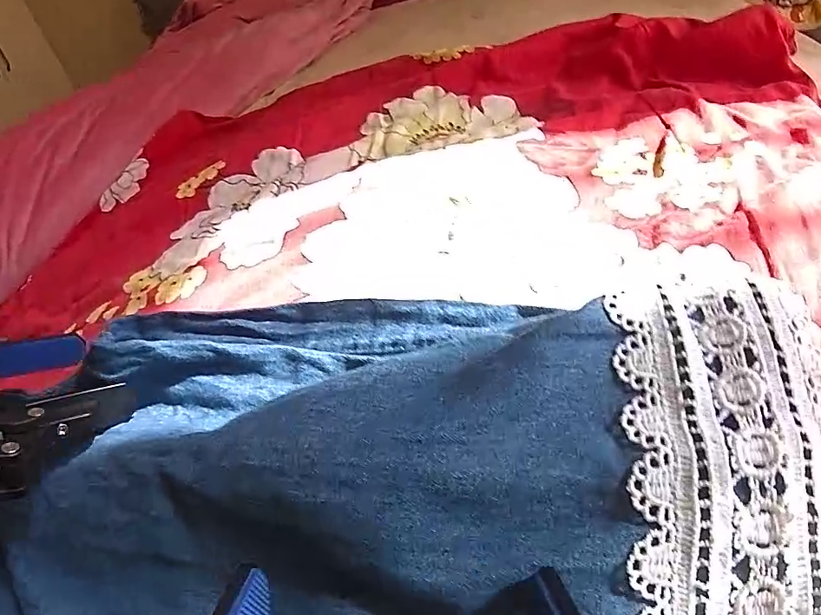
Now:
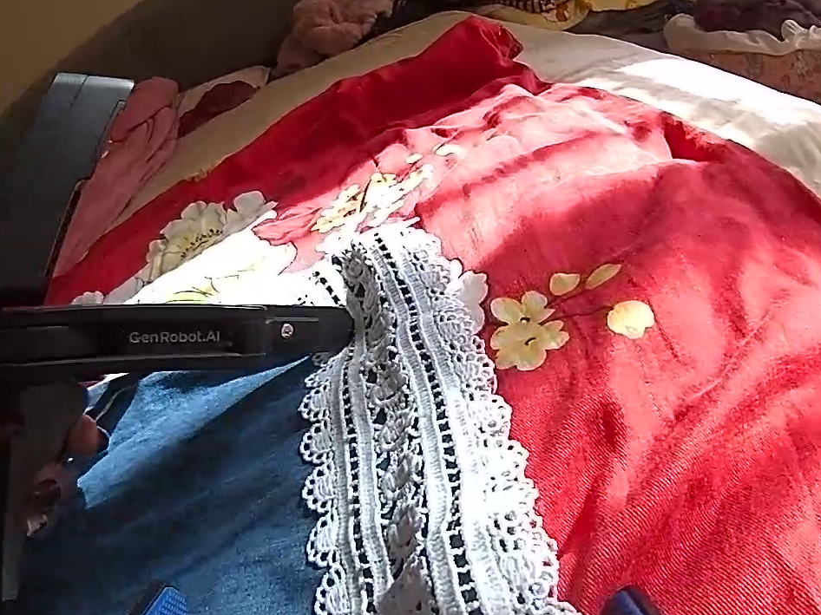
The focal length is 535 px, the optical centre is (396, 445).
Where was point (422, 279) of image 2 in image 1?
[811, 342]
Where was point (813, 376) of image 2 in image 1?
out of view
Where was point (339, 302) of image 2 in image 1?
[709, 318]
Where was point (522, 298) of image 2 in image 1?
out of view
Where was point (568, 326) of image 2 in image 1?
out of view
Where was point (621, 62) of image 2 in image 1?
out of view
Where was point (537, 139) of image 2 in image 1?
out of view
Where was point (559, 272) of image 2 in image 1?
out of view
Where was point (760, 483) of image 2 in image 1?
out of view
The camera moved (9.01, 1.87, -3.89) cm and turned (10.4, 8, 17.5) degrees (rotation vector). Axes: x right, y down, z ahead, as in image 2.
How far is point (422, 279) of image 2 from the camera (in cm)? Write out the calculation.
Match in image 1: (811, 342)
Lens distortion: too large to triangulate
Estimated depth ~ 19.0 cm
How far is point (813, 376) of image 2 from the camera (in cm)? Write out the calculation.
Match in image 1: out of view, so can't triangulate
Estimated depth ~ 12.2 cm
